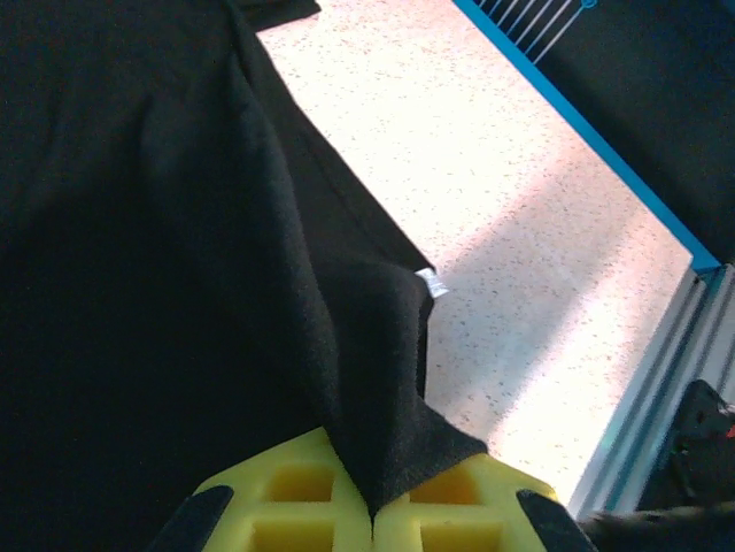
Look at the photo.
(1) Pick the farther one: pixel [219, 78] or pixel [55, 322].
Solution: pixel [219, 78]
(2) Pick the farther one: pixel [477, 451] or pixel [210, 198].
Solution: pixel [210, 198]
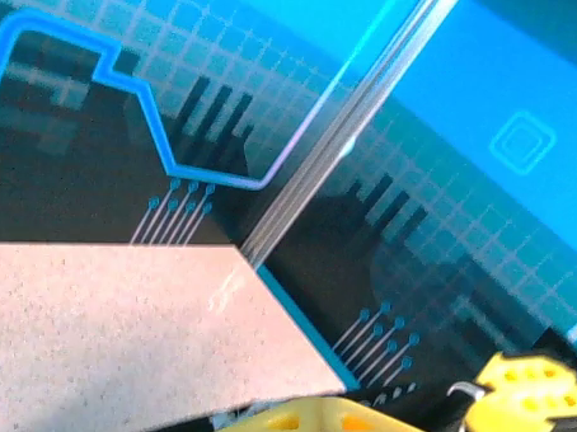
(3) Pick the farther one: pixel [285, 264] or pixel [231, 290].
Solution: pixel [285, 264]
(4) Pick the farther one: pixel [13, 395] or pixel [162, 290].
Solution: pixel [162, 290]
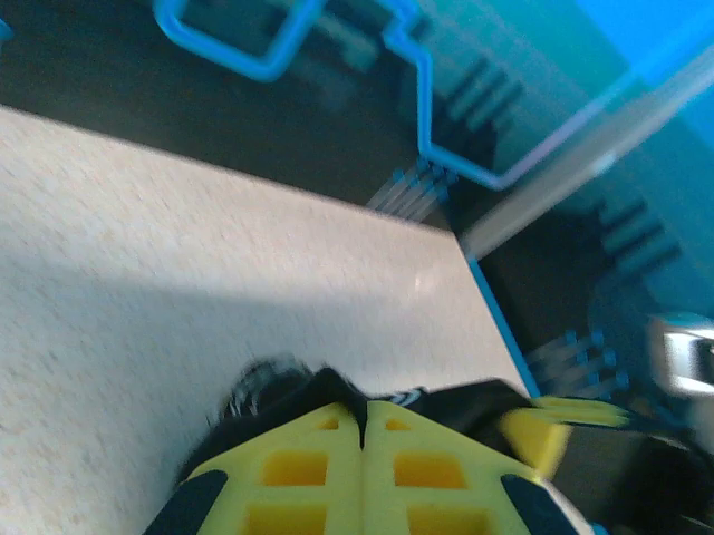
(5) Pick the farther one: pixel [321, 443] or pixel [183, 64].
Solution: pixel [183, 64]
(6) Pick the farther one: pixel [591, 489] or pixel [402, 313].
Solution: pixel [402, 313]
